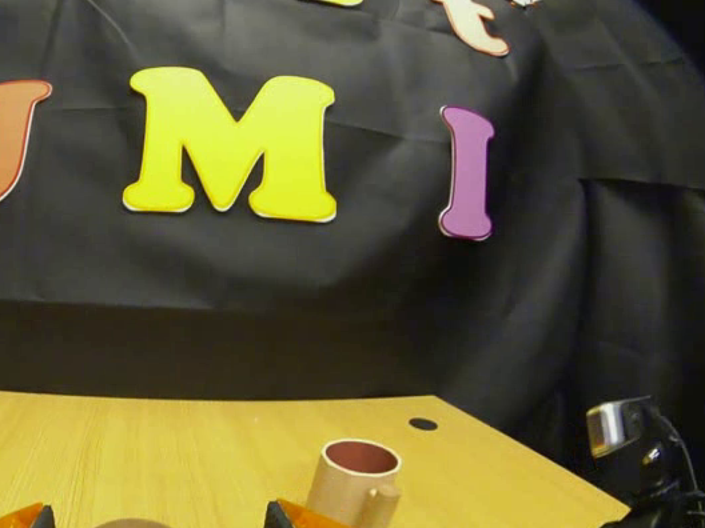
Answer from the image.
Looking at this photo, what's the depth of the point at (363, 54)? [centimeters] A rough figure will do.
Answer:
77 cm
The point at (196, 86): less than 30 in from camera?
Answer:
yes
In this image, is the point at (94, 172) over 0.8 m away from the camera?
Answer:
no
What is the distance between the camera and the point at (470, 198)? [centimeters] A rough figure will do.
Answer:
83 cm
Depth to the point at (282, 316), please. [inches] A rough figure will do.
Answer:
27 in
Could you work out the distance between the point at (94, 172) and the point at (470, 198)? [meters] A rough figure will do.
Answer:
0.67 m
